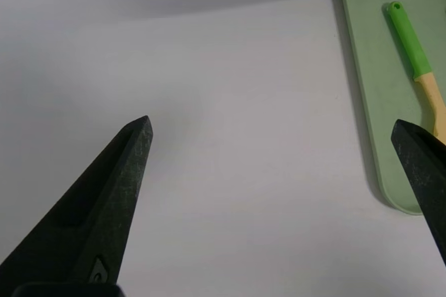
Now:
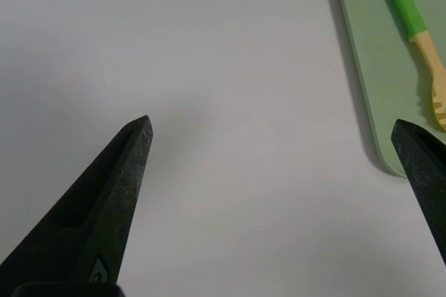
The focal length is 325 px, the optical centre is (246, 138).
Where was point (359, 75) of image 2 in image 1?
[366, 111]
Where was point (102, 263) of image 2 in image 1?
on the gripper
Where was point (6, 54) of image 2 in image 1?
[30, 77]
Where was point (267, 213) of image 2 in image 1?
[272, 240]
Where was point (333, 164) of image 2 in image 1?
[337, 195]
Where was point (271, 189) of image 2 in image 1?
[277, 217]
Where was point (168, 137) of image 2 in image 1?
[181, 163]
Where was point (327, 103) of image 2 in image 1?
[334, 136]
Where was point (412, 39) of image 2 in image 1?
[417, 79]
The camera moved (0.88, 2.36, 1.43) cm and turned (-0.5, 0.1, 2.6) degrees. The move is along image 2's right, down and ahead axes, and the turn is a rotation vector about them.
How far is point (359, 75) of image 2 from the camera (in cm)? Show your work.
In image 1: (366, 111)
Lens distortion: small
With the camera's turn undone = (366, 111) rotated by (0.5, -0.1, -2.6) degrees = (364, 103)
Disparity in y = 103 - 75 = 28 px
Pixels from centre = 103 - 138 = -35 px
Depth = (focal length · move down - pixels from centre · move ahead) / disparity = (325 · 2.36 - (-35) · 1.43) / 28 = (767 - (-50.05)) / 28 = 817.05 / 28 = 29.2 cm
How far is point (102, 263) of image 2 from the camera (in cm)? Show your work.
In image 1: it moves with the camera, so can't triangulate
Estimated depth ≈ 7.9 cm
